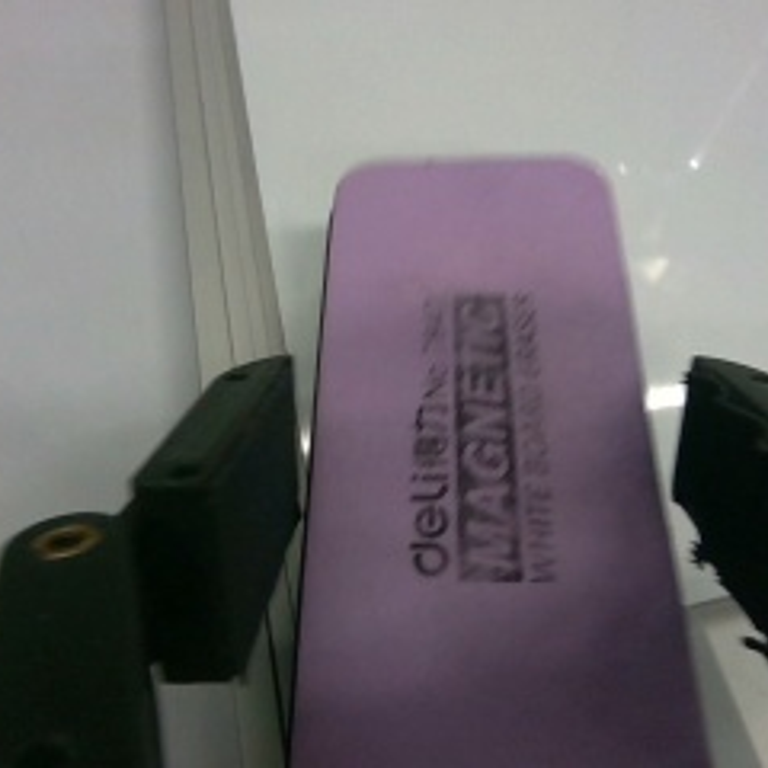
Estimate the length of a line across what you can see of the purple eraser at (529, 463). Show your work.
Actual span ≈ 4.4 cm
Edges: (315, 463), (651, 463)
Apparent span = 651 - 315 = 336 px
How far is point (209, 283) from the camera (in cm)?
15.0
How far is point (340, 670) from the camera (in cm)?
7.8
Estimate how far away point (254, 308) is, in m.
0.149
